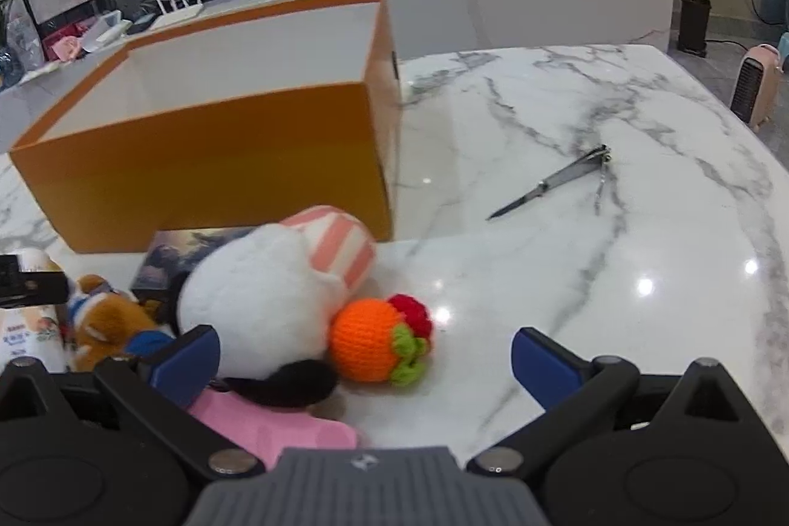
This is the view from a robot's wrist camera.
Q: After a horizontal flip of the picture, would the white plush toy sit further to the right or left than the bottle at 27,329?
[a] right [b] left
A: [b] left
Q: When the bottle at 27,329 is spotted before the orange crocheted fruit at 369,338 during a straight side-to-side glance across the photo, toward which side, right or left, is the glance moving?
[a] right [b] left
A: [a] right
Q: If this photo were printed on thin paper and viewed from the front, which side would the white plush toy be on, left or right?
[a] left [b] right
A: [a] left
